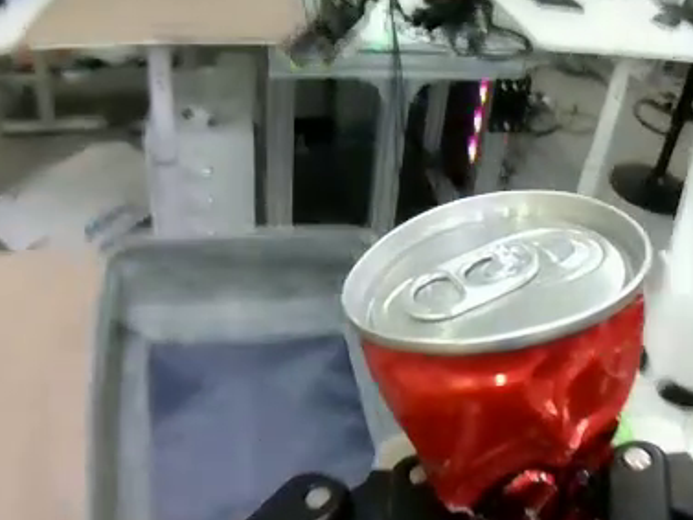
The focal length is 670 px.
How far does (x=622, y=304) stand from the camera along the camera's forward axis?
3.78 inches

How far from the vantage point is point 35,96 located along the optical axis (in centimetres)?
246.7

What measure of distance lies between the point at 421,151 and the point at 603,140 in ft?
2.171

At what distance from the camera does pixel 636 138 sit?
2.708m

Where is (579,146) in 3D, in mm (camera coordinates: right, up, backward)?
(981, 476, -2661)

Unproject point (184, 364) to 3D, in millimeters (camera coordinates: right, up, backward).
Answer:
(-129, -84, -517)

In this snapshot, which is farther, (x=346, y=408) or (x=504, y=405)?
(x=346, y=408)

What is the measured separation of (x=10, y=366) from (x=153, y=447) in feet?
0.503

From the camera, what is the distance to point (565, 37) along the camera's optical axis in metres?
1.461

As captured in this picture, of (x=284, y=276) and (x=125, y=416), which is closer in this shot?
(x=125, y=416)

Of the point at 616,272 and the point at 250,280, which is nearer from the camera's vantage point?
the point at 616,272

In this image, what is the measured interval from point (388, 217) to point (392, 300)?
1.602 m

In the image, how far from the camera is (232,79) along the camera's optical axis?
1818 millimetres

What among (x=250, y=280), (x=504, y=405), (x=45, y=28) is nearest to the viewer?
(x=504, y=405)

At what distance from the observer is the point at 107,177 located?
2.085 m

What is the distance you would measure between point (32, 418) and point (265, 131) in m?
1.247

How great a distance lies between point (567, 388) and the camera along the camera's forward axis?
0.310 ft

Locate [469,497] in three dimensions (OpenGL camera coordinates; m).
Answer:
(0.019, -0.038, -0.100)

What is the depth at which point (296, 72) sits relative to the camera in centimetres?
139.3

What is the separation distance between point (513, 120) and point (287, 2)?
0.611 metres

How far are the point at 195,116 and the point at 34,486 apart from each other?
1370 mm

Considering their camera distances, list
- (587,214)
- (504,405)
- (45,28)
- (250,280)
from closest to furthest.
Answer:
(504,405) → (587,214) → (250,280) → (45,28)

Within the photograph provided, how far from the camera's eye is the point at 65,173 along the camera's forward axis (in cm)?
208.3
